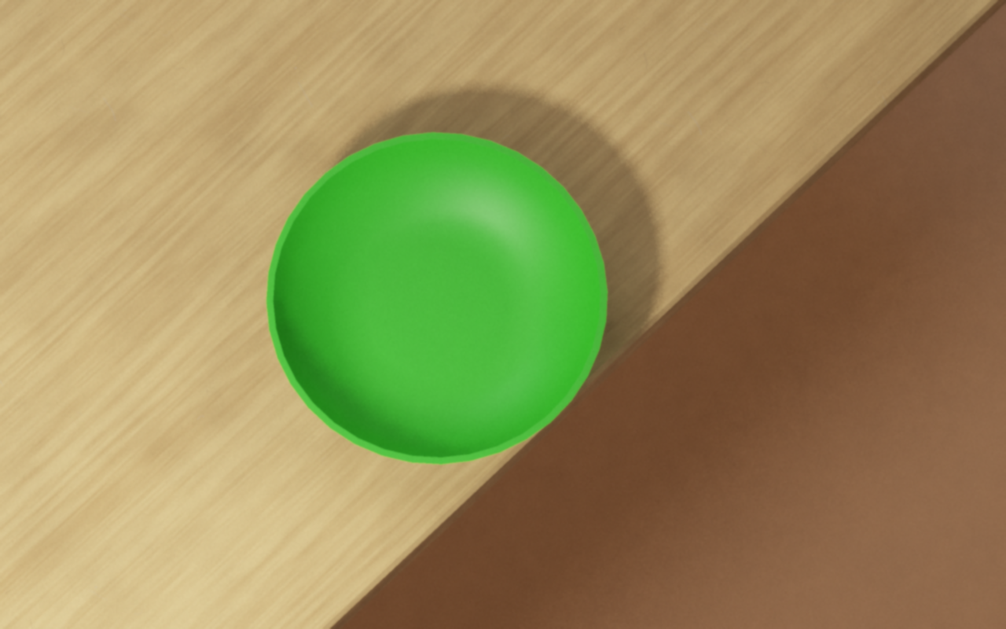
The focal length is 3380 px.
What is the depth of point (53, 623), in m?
1.443
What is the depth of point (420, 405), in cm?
146.1
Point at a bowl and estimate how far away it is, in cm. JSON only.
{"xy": [436, 298], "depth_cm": 147.3}
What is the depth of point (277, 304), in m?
1.447
